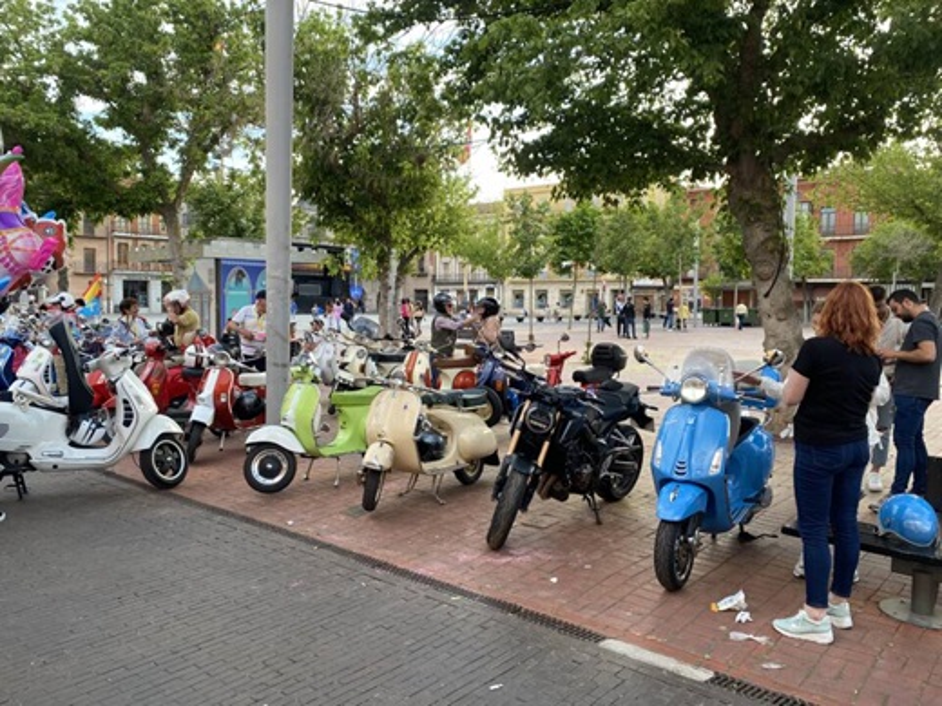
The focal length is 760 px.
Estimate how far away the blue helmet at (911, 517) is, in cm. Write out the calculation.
Edge pixels: (876, 520), (938, 520)
True size: about 32.8 cm
Size in pixels = 938 - 876 = 62 px
Distance from the camera = focal length * true size / size in pixels = 760 * 32.8 / 62 = 402.1 cm
